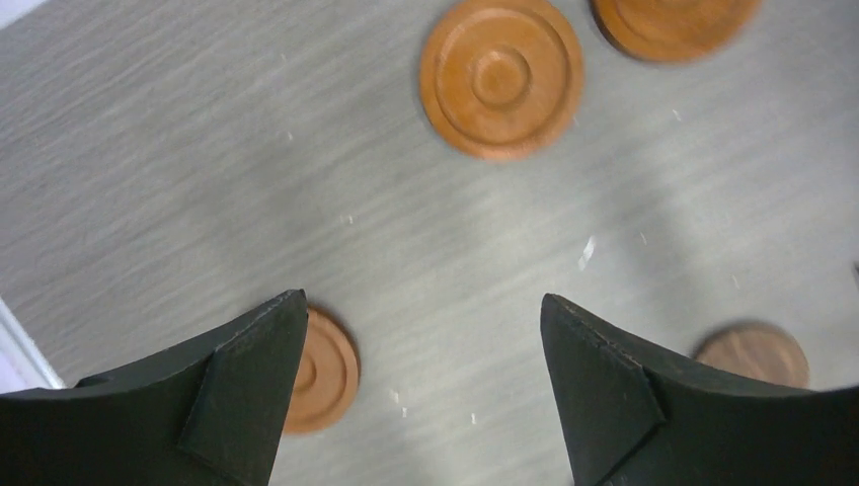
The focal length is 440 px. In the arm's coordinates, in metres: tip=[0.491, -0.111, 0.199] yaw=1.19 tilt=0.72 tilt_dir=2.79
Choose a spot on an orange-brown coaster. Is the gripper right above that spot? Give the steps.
Orange-brown coaster: pixel (502, 66)
Spot straight below the gripper: (433, 232)
Offset right in the picture ≈ 0.047 m
Offset up in the picture ≈ 0.114 m
Picture right, in the arm's axes = (cos(yaw), sin(yaw)) = (cos(1.19), sin(1.19)) = (0.372, 0.928)
Picture up, in the arm's axes = (-sin(yaw), cos(yaw)) = (-0.928, 0.372)
Move = offset right × picture right + offset up × picture up = 0.047 × (0.372, 0.928) + 0.114 × (-0.928, 0.372) = (-0.088, 0.086) m
Goal = tip + move = (0.491, -0.111) + (-0.088, 0.086) = (0.403, -0.025) m
Distance to move = √((-0.088)² + 0.086²) = 0.123 m
Lined up (within 0.02 m)? 0.123 ≥ 0.02, so no
